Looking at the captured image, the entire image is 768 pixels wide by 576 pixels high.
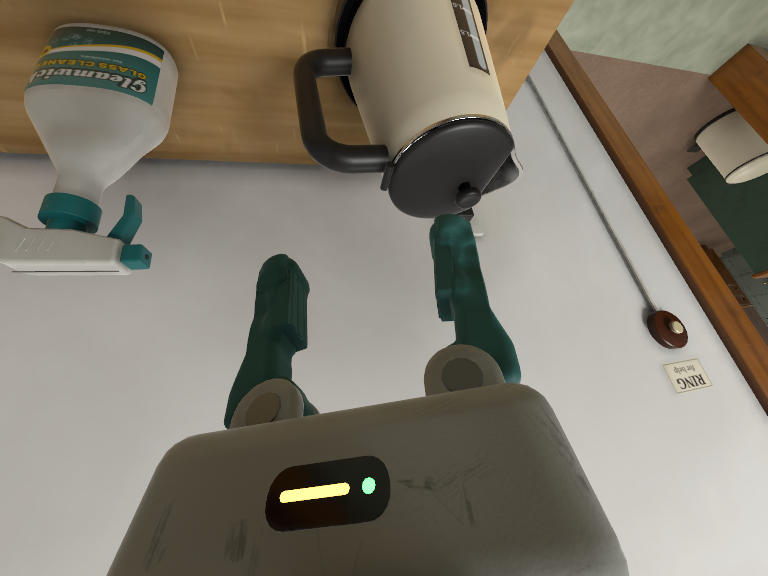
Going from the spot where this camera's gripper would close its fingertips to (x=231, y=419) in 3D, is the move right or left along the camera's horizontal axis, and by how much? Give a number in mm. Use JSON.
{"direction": "left", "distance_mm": 32}

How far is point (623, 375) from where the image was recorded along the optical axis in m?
0.454

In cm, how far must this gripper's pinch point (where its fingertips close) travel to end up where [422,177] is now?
15.4

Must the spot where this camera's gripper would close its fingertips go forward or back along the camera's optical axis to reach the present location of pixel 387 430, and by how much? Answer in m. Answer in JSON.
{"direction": "back", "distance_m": 0.077}

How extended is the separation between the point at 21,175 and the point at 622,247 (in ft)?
3.300

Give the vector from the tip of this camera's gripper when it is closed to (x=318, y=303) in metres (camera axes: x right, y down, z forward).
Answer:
(-0.086, 0.036, 0.276)

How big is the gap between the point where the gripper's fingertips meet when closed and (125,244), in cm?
22.7

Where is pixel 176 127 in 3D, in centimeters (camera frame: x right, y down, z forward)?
(-29.2, -22.6, 39.1)

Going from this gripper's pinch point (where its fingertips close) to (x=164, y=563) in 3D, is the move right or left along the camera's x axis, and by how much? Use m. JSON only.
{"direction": "left", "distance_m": 0.023}

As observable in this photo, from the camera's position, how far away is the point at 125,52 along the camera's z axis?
0.274 metres

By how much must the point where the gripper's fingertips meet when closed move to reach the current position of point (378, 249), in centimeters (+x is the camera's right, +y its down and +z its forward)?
(-0.1, -4.9, 33.2)

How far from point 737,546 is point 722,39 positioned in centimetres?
198.4

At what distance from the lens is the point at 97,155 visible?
0.786 ft

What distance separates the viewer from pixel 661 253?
0.593 metres

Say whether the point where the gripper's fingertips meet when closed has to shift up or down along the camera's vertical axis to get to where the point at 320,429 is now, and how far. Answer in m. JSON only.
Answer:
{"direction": "down", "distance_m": 0.038}

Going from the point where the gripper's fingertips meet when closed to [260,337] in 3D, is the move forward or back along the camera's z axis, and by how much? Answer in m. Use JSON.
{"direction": "back", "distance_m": 0.031}

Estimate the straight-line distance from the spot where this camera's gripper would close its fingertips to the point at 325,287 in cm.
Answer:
29.9

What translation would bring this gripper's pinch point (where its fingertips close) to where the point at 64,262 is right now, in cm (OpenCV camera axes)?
(-22.7, -0.5, 8.2)

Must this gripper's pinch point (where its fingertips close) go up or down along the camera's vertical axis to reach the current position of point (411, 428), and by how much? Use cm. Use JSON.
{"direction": "down", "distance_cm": 3.6}

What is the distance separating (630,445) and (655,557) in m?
0.126
